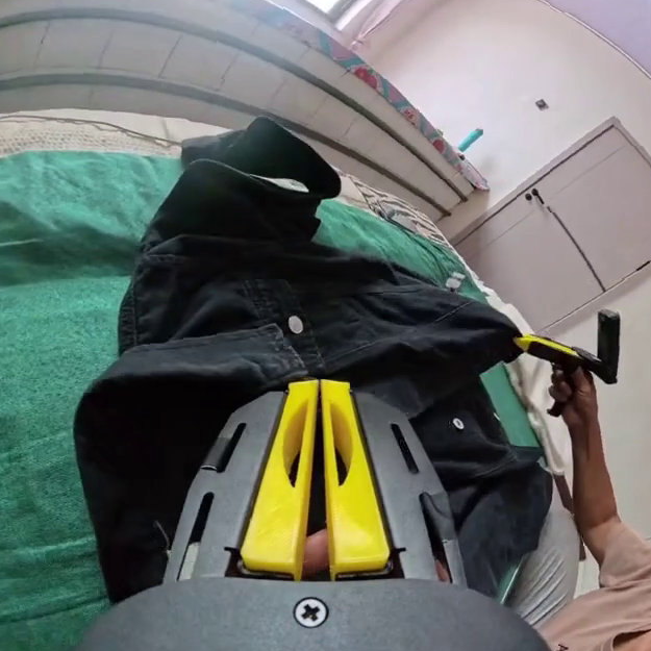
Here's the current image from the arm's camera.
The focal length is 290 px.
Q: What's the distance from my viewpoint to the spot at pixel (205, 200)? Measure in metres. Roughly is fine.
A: That's 0.28 metres.
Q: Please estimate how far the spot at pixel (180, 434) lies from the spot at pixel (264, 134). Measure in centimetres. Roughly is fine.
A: approx 35 centimetres
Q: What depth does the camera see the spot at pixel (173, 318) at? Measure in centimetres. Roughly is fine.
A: Its depth is about 22 centimetres.
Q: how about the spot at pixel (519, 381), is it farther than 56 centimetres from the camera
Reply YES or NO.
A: YES
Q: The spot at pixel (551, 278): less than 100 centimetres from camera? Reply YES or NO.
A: NO
